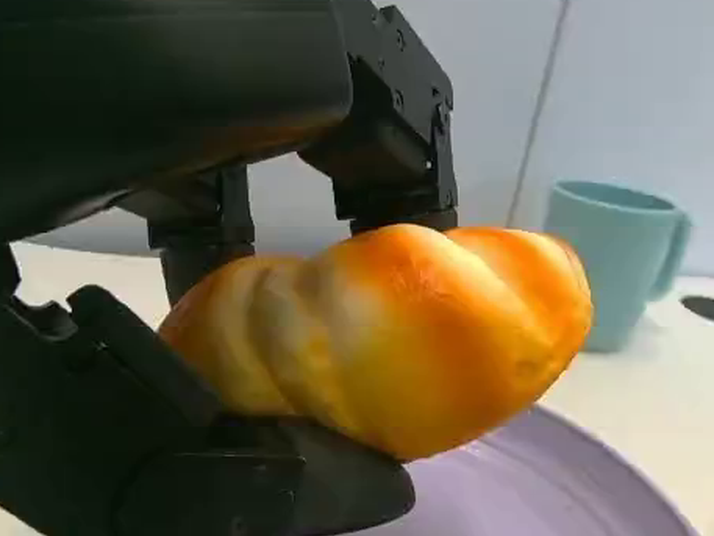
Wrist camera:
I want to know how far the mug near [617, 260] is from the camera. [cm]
about 36.4 centimeters
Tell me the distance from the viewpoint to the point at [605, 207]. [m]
about 0.355 meters
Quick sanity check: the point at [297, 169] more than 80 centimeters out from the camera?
no
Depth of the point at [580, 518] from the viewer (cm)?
about 23.6 centimeters
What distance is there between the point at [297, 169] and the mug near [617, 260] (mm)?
about 229 millimeters
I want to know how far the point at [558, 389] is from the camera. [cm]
about 33.9 centimeters
